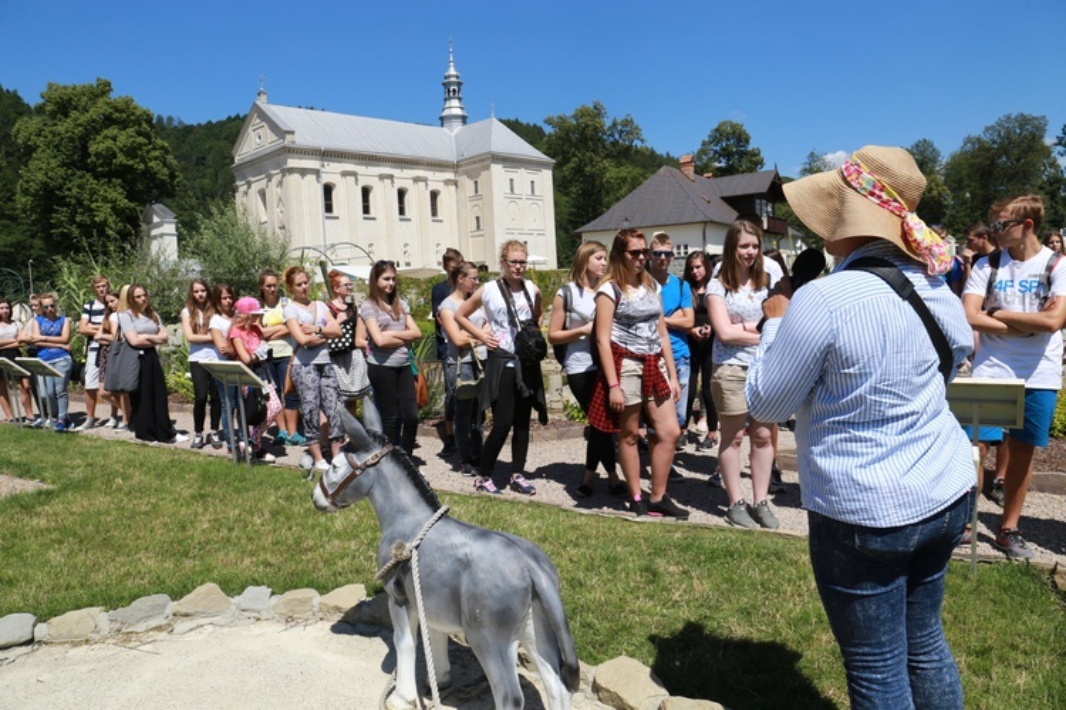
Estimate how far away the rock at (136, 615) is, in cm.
459.0
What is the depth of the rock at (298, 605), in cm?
461.3
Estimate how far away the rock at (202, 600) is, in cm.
464.8
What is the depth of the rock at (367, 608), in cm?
441.8
